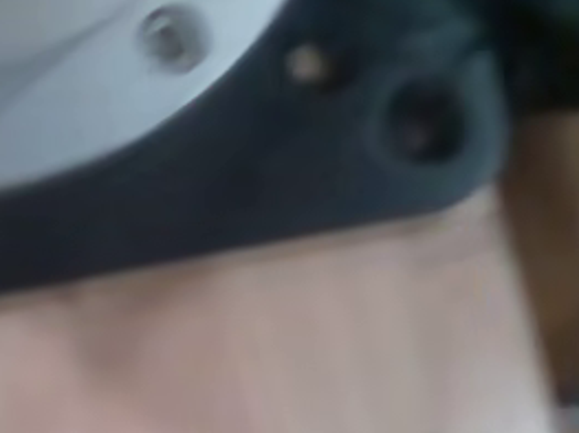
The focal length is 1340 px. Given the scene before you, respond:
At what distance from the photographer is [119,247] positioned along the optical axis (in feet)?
0.527

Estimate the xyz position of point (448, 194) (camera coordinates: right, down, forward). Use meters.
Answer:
(0.022, -0.003, 0.193)

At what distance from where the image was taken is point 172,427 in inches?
7.21

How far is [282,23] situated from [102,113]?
0.026 m

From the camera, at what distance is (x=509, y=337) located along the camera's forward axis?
0.645 ft

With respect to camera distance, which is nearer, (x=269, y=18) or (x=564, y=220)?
(x=269, y=18)

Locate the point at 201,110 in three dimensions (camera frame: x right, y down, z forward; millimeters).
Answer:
(-11, -13, 168)

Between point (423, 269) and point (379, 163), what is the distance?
0.017 metres

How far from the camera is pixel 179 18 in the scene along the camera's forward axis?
0.145m

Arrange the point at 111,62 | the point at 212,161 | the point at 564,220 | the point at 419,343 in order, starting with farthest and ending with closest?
1. the point at 564,220
2. the point at 419,343
3. the point at 212,161
4. the point at 111,62

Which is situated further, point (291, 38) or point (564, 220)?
point (564, 220)

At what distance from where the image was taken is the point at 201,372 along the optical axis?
185mm

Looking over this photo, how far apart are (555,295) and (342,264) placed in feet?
2.805

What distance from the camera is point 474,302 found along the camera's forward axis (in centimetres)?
19.6

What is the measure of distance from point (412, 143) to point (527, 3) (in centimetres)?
2.5

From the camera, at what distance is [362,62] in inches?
7.64

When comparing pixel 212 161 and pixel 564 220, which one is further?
pixel 564 220

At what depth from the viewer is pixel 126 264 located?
0.595 feet

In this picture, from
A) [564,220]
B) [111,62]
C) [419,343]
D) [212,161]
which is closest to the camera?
[111,62]

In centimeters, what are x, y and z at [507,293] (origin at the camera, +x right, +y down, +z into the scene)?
(3.1, 1.1, 19.8)

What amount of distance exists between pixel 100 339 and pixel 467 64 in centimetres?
6.6

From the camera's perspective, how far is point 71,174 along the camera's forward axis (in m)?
0.161

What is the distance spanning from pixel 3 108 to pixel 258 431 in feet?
0.213
